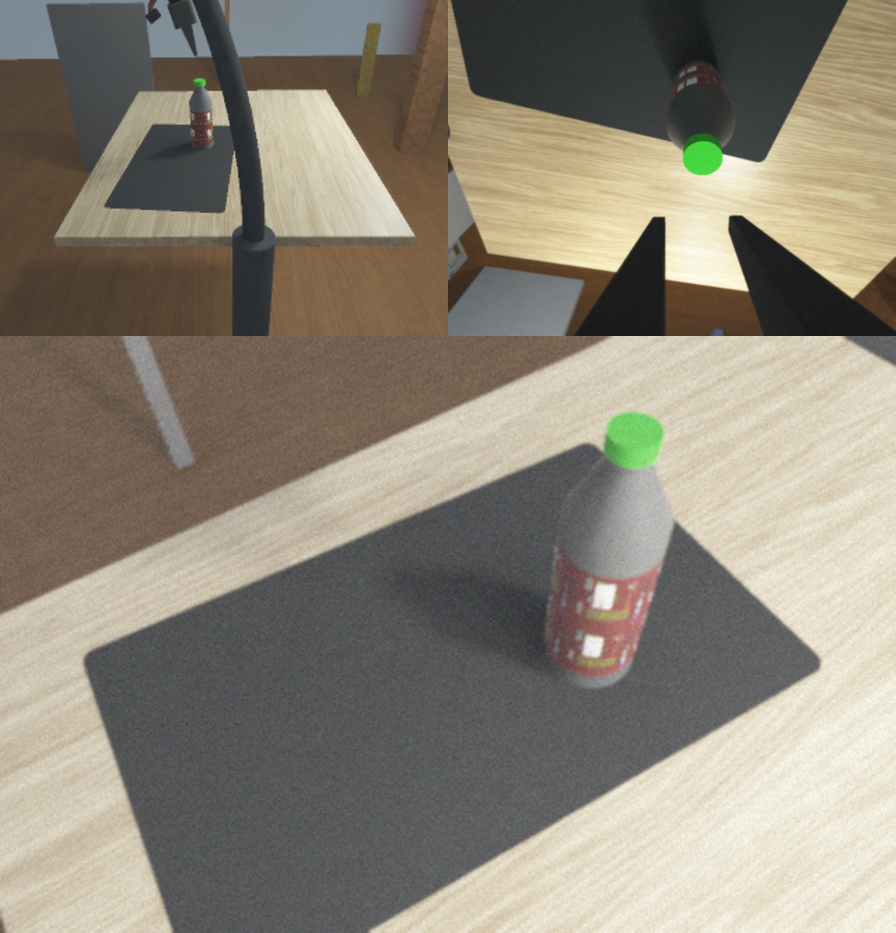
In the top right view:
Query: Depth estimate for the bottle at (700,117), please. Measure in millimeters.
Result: In camera coordinates, the bottle at (700,117) has a depth of 208 mm.
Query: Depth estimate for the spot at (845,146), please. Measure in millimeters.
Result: In camera coordinates, the spot at (845,146) has a depth of 399 mm.
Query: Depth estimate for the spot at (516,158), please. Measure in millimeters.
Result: In camera coordinates, the spot at (516,158) has a depth of 452 mm.
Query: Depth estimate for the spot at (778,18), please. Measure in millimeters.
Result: In camera coordinates, the spot at (778,18) has a depth of 310 mm.
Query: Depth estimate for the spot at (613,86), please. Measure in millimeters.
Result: In camera coordinates, the spot at (613,86) has a depth of 368 mm.
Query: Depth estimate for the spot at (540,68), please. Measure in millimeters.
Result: In camera coordinates, the spot at (540,68) has a depth of 361 mm.
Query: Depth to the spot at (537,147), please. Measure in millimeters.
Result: The camera depth at the spot at (537,147) is 436 mm.
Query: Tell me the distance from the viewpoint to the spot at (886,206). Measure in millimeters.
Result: From the viewpoint of this photo, the spot at (886,206) is 458 mm away.
